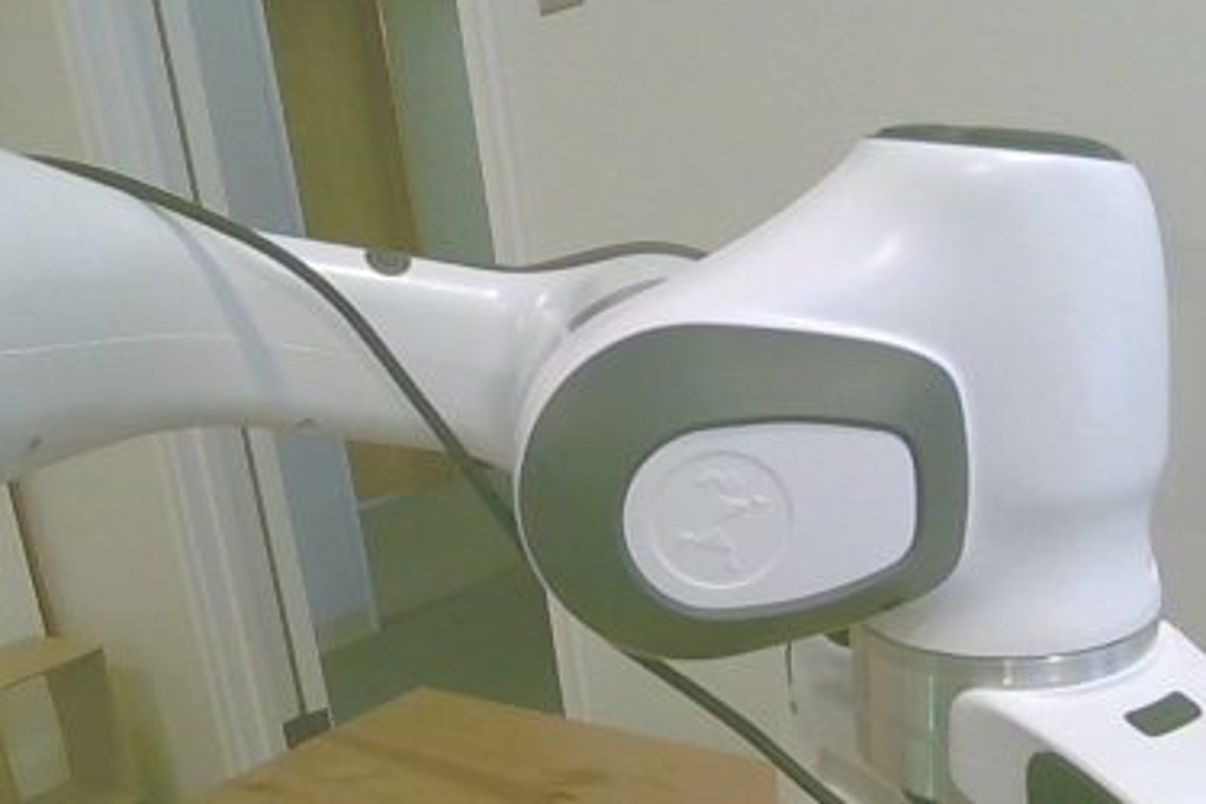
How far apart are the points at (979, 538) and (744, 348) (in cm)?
8.0
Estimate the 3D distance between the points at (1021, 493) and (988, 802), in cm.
8.4
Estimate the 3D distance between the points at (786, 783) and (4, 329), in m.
0.295
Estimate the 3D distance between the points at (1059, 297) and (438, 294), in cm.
19.1
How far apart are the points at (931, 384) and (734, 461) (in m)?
0.050
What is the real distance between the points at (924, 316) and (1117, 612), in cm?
9.4
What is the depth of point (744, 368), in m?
0.286
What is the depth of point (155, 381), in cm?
36.7
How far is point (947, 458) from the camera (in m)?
0.296
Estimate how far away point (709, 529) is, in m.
0.293
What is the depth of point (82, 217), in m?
0.332
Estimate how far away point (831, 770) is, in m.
0.436
